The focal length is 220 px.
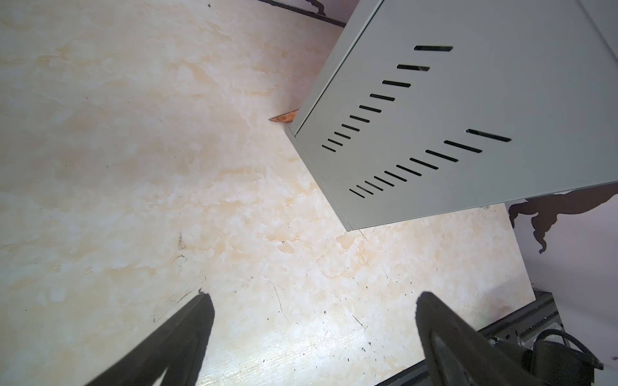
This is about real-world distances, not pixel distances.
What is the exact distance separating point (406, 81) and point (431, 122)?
0.136 ft

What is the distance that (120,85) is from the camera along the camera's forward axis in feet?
1.031

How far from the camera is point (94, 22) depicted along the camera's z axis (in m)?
0.322

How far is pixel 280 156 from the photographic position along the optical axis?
38.6cm

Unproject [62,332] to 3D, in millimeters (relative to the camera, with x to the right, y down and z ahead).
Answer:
(-269, 150, 233)

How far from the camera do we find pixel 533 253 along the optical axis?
2.085 feet

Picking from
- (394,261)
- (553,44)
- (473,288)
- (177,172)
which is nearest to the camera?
(553,44)

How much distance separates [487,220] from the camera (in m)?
0.578

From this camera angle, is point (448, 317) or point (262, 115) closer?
point (448, 317)

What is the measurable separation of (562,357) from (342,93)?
532 millimetres

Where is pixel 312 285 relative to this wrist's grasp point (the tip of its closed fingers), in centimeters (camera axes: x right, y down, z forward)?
(0.1, 10.4, 25.7)

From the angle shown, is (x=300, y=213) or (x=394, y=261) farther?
(x=394, y=261)

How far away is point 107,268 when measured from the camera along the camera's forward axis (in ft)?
0.852

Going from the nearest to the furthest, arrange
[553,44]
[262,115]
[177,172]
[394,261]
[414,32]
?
[553,44], [414,32], [177,172], [262,115], [394,261]

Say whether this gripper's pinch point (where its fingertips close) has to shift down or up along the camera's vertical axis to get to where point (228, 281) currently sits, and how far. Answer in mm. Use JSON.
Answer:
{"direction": "down", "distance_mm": 79}

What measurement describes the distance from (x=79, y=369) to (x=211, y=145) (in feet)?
0.925

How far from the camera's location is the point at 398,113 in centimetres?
21.6

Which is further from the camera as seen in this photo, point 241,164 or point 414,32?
point 241,164

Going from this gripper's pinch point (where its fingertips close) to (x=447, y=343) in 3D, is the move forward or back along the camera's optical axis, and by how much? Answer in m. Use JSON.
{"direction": "back", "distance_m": 0.021}

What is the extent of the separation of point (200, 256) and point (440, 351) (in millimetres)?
303

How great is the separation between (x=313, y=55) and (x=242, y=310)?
0.478m

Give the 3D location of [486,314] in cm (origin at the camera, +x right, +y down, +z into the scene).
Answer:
(39.3, 27.8, 48.8)

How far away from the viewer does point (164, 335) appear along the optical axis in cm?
6.9

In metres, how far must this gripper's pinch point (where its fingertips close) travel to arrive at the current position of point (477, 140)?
0.178

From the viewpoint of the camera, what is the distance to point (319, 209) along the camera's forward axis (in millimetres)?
390

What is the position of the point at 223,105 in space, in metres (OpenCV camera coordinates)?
(-0.152, -0.124, 0.369)

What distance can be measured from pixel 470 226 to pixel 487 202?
43.7 centimetres
